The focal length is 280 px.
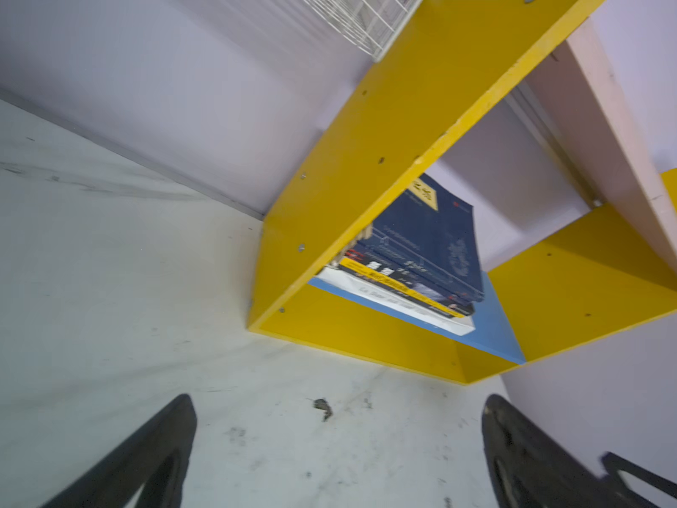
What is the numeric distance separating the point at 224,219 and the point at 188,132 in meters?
0.13

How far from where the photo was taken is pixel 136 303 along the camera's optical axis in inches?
12.71

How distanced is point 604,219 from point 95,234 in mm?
794

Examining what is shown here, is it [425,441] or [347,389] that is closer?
[347,389]

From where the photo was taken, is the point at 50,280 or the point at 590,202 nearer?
the point at 50,280

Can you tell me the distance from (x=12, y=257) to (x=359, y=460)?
443 millimetres

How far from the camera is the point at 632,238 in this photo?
477 millimetres

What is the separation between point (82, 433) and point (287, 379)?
20.4cm

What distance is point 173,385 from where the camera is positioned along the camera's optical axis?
305 mm

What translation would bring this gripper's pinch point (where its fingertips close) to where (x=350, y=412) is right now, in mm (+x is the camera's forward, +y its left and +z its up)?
(325, -17, -166)

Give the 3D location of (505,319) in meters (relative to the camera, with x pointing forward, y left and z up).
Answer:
(0.593, -0.350, -0.128)

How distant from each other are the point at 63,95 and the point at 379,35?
0.43 metres

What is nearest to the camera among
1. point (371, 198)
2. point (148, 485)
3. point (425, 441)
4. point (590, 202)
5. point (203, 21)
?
point (148, 485)

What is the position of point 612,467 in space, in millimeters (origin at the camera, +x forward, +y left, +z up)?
(303, -293, -213)

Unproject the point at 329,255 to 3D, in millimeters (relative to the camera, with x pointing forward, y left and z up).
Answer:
(281, 8, -2)

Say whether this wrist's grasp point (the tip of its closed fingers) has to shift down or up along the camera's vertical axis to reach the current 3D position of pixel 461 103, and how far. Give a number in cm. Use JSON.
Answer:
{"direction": "up", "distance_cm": 14.3}

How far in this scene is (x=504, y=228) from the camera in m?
0.61

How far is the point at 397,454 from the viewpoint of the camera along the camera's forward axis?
0.43 meters

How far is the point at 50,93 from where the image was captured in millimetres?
376

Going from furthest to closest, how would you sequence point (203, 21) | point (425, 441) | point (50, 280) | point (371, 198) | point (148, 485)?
point (425, 441) → point (203, 21) → point (50, 280) → point (371, 198) → point (148, 485)

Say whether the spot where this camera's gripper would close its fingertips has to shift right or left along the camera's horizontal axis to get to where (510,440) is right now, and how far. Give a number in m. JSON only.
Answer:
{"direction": "right", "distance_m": 0.050}

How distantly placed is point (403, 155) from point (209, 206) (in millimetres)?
345

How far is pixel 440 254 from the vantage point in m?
0.32

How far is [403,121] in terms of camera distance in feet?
0.79

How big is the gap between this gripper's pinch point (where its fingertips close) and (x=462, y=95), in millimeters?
195

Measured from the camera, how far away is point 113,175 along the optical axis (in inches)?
15.06

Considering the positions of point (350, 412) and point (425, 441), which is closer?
point (350, 412)
